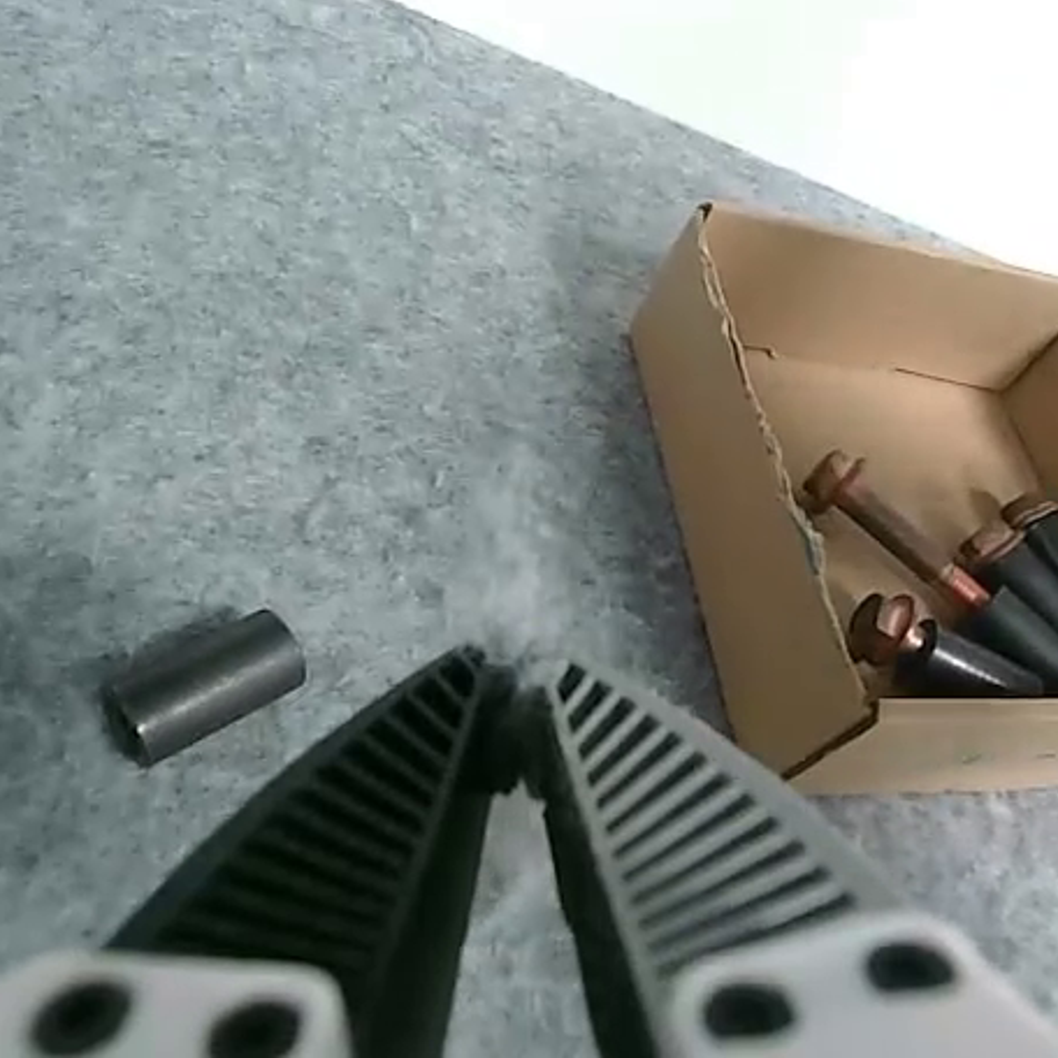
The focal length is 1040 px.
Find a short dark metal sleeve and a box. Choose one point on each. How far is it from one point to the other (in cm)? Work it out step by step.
Short dark metal sleeve: at (168, 704), depth ≈ 19.6 cm
Box: at (982, 379), depth ≈ 36.8 cm
Gap across the image ≈ 23.1 cm
Depth gap = 36.8 − 19.6 = 17.2 cm
Straight-line distance = √(gap across the image² + depth gap²) = √(23.1² + 17.2²) = 28.8 cm
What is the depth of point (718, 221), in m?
0.289
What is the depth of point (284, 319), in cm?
27.7
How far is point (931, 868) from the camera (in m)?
0.251
